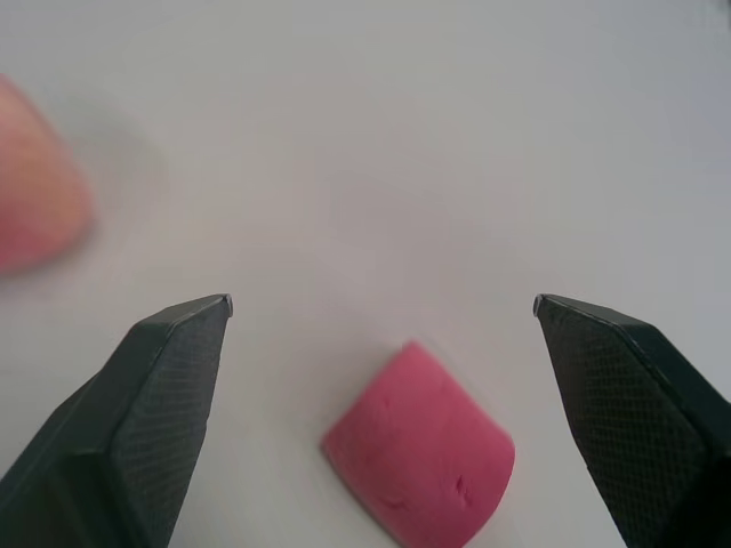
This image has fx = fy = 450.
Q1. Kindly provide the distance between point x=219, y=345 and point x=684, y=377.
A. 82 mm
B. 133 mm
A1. A. 82 mm

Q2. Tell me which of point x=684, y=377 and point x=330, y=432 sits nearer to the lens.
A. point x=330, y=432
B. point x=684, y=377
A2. B. point x=684, y=377

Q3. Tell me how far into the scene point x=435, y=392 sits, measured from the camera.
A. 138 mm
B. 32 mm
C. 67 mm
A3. A. 138 mm

